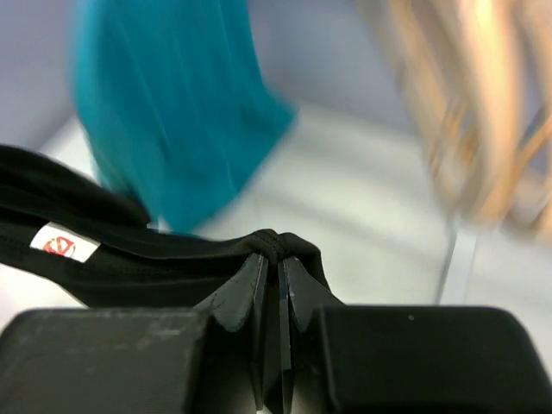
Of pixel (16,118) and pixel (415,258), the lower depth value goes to pixel (415,258).
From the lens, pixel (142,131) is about 0.399 m away.
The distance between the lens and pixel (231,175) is 0.634 m.
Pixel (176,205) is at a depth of 0.587 m.
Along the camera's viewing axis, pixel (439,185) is 0.317 m out.
